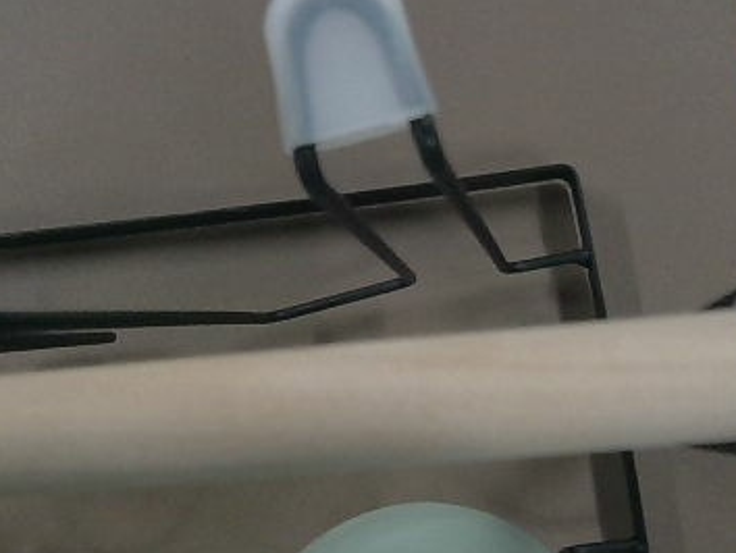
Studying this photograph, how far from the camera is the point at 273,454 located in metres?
0.103

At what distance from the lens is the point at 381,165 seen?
0.293 m

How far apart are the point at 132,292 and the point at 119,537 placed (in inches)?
2.86

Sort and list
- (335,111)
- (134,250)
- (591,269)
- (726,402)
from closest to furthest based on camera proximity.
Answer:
(726,402) → (335,111) → (591,269) → (134,250)

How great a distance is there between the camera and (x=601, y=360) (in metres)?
0.099

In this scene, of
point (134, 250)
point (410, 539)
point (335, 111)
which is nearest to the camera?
point (335, 111)

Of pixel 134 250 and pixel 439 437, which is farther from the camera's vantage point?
pixel 134 250

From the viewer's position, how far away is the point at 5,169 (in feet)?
1.011

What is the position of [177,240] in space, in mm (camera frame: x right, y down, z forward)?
(-58, -11, 299)

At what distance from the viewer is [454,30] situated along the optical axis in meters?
0.297

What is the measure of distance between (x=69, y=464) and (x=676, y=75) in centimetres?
23.4

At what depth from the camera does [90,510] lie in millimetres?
287

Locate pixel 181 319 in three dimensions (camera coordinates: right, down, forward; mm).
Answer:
(-56, 13, 291)

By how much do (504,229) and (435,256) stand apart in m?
0.022

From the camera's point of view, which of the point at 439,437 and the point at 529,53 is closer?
the point at 439,437

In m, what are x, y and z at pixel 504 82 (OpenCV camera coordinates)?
(0.042, -0.059, 0.292)

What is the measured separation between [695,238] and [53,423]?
0.217m

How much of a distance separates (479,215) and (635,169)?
4.8cm

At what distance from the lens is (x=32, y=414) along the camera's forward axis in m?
0.106

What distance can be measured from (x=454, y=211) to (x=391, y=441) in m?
0.193

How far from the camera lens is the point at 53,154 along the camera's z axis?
30.7 cm

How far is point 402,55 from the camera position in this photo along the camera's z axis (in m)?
0.129

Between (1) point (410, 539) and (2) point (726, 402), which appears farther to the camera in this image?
(1) point (410, 539)
